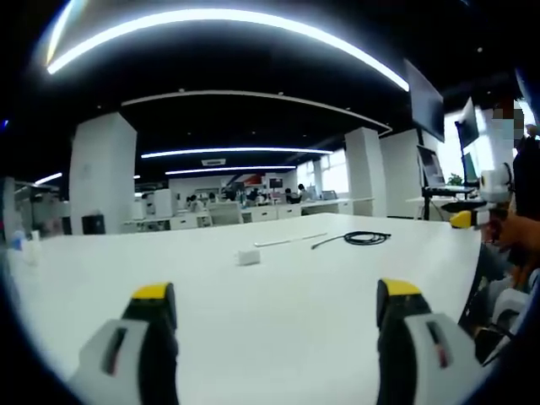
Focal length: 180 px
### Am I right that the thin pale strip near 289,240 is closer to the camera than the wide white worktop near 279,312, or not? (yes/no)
No

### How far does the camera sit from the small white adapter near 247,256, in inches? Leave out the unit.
16.6

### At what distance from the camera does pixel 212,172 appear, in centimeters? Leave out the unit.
559.8

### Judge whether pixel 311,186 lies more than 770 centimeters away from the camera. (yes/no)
No

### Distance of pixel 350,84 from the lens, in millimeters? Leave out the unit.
2509

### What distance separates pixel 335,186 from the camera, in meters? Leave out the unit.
5.948

